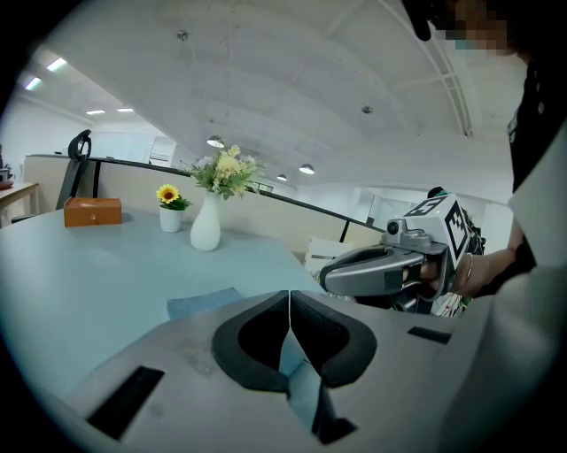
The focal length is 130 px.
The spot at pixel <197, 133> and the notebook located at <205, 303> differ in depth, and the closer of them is the notebook located at <205, 303>.
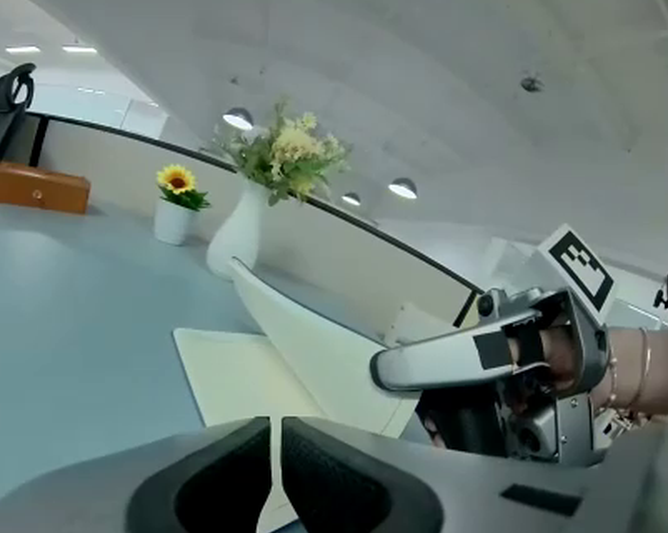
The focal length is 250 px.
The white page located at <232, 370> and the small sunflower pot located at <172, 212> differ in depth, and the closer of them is the white page.
